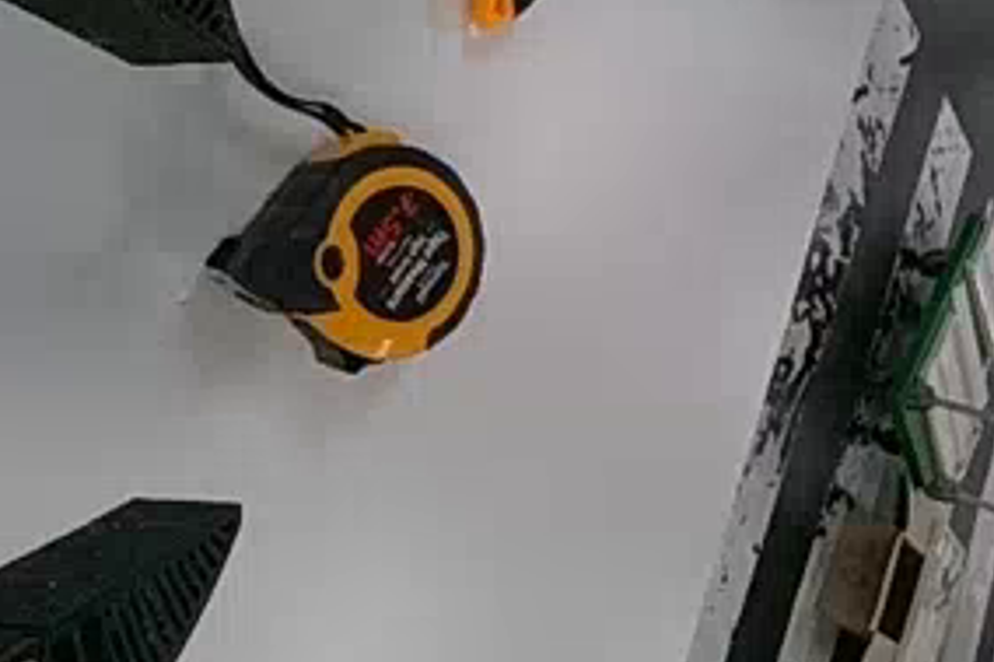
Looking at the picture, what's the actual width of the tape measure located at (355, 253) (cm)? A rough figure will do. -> approx. 8 cm
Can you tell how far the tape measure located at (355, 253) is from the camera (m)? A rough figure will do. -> approx. 0.25 m
